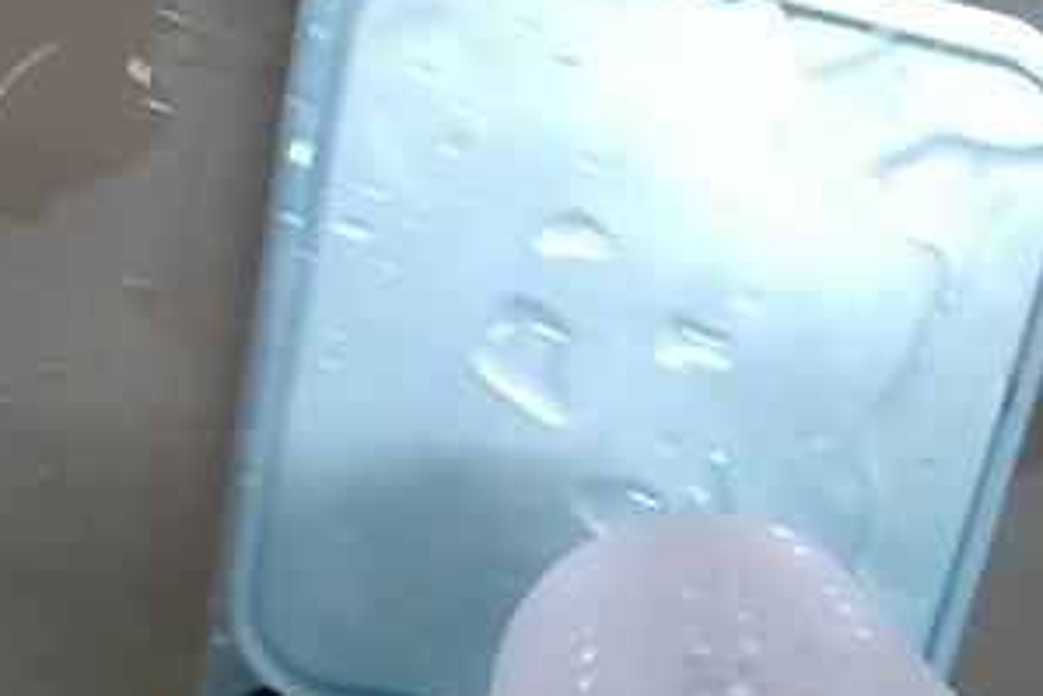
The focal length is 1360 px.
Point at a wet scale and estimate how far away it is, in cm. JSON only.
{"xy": [649, 320], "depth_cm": 24.2}
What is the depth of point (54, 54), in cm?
25.5
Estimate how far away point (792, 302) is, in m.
0.245
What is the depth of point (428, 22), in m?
0.225
